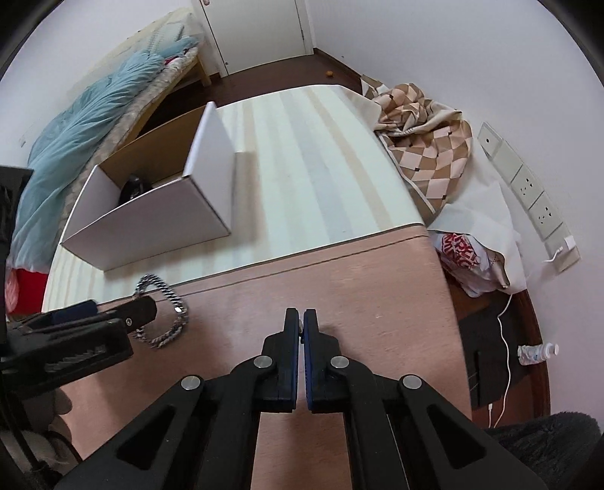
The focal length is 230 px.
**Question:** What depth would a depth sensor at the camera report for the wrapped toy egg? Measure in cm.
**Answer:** Not found

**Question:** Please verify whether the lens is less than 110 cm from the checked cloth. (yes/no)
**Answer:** Yes

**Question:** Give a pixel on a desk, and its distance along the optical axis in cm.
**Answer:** (377, 286), 14.8 cm

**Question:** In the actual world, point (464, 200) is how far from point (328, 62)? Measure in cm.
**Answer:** Around 180.7 cm

